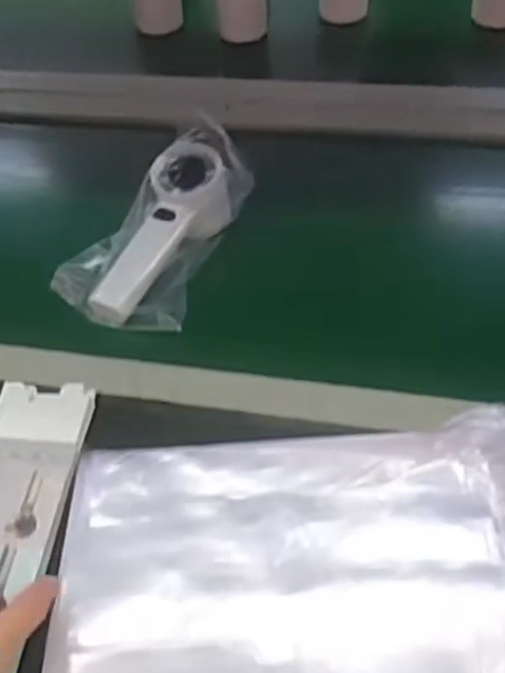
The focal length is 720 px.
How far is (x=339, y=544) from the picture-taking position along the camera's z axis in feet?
1.23

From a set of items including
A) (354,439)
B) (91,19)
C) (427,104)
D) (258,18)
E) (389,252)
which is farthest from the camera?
(91,19)

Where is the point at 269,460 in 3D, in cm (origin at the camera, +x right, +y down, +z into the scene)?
(1.1, 7.5, 43.6)

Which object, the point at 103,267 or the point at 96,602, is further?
the point at 103,267

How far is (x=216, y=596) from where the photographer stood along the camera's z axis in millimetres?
365

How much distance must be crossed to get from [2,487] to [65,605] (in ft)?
0.30

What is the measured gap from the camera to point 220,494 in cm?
41.9

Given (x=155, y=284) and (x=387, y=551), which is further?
(x=155, y=284)

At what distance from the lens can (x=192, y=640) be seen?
0.35m

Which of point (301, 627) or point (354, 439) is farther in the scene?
point (354, 439)

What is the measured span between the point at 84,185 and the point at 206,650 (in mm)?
1206

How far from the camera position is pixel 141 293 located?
0.55 metres

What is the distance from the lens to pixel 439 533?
378 mm

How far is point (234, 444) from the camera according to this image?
458 millimetres

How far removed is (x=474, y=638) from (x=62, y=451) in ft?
0.86

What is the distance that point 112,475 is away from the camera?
0.44 meters

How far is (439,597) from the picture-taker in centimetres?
35.1

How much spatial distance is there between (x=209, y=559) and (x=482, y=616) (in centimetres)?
14.1

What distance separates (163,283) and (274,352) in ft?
0.34

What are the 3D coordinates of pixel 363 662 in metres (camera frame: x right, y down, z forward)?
(0.053, 0.156, 0.337)

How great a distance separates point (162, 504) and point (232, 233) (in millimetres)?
247

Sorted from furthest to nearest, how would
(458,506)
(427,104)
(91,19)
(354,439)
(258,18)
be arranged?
(91,19)
(258,18)
(427,104)
(354,439)
(458,506)

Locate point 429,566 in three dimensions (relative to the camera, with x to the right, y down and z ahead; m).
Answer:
(0.091, 0.118, 0.365)
